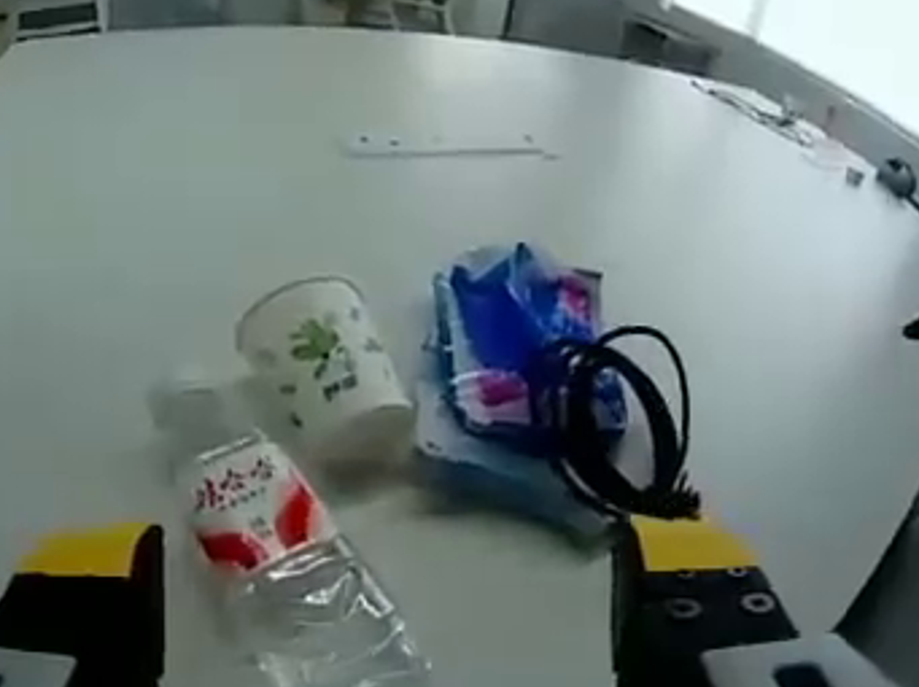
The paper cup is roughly 59 millimetres across.
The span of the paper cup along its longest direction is 96 millimetres.
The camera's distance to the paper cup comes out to 265 millimetres.
